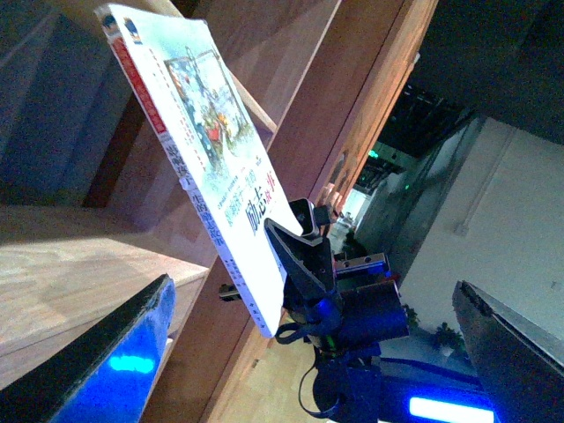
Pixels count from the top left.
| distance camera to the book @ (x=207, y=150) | 21.3cm |
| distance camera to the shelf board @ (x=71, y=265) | 50.1cm |
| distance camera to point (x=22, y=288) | 40.0cm |
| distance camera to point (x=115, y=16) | 15.3cm |
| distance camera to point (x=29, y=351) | 34.9cm |
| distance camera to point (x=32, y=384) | 6.1cm |
